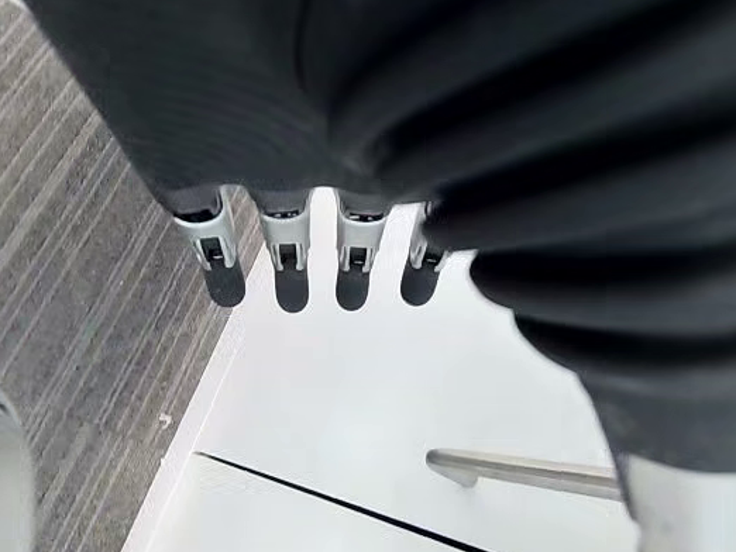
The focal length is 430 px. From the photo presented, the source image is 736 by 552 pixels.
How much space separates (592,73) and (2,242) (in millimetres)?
611

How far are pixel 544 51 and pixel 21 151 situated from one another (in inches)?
24.93

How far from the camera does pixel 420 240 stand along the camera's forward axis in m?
0.136

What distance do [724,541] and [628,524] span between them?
0.248 feet

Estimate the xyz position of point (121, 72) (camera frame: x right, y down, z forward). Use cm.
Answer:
(-3.5, -2.9, 6.2)

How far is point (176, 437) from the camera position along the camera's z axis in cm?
52.4

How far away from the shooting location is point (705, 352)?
62 mm

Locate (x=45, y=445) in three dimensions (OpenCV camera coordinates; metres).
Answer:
(-0.368, 0.194, 0.457)

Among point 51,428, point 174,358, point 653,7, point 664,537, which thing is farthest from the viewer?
point 174,358

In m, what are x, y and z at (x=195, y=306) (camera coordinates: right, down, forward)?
(-0.241, 0.043, 0.582)

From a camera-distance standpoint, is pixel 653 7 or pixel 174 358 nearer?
pixel 653 7

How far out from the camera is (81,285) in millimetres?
508

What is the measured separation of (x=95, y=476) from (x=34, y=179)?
0.363 meters

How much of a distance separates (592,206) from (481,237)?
0.060ft

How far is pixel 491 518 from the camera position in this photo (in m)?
0.189

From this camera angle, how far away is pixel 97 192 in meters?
0.536

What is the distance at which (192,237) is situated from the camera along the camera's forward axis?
0.128m

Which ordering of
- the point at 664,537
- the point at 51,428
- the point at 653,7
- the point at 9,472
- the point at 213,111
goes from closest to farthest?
the point at 653,7, the point at 213,111, the point at 664,537, the point at 9,472, the point at 51,428

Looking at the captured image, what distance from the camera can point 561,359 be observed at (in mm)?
78

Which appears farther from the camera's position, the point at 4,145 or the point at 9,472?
the point at 4,145

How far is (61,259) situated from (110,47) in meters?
0.556

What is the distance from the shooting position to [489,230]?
6.9 cm

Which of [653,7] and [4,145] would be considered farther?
[4,145]
